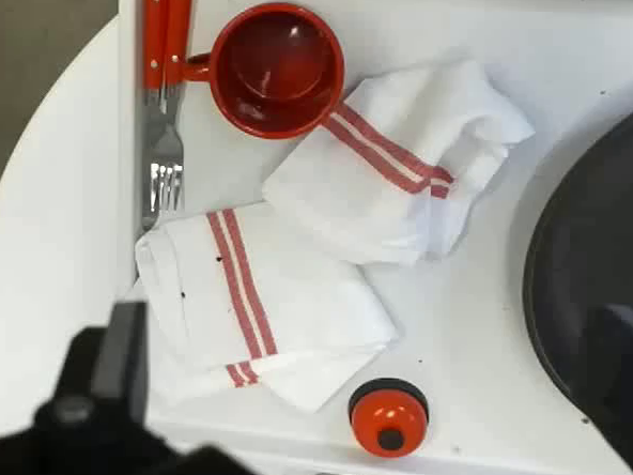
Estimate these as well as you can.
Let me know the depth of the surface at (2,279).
71.7 centimeters.

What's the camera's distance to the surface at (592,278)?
67.0 centimeters.

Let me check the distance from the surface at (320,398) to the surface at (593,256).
25.9 centimeters.

